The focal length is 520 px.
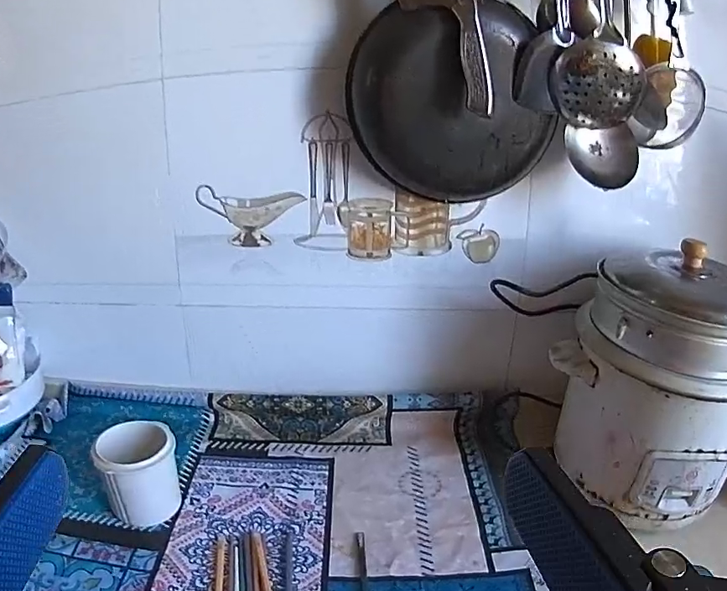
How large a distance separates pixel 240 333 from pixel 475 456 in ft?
1.174

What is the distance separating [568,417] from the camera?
0.581 metres

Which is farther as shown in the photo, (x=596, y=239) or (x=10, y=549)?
(x=596, y=239)

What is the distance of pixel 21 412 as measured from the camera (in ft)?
1.882

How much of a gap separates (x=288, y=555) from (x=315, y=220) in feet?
1.274

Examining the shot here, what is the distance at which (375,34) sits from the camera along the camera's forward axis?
1.615 feet

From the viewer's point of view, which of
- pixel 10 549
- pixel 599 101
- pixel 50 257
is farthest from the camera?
pixel 50 257

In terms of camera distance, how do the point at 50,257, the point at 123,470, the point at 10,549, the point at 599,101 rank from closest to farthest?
1. the point at 10,549
2. the point at 123,470
3. the point at 599,101
4. the point at 50,257

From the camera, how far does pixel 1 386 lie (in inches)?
21.96

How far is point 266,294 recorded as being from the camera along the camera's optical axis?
0.661 metres

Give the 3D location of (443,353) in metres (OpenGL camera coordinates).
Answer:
(0.108, -0.077, -0.691)

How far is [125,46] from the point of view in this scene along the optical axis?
539 mm

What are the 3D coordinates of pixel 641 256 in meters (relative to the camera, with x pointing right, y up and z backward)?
(0.333, 0.046, -0.551)

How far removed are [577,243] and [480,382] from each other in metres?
0.232

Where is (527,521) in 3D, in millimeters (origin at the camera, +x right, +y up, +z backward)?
(39, -51, -107)

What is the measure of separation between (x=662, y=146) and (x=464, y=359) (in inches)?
15.13

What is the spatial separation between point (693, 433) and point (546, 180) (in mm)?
346

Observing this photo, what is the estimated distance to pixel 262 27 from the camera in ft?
1.774

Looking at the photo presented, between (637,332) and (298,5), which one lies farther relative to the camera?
(298,5)

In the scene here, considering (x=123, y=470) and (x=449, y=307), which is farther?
(x=449, y=307)

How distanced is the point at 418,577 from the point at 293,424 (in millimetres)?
305

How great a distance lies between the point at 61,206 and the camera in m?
0.610

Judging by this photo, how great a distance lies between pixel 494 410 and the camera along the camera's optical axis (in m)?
0.680
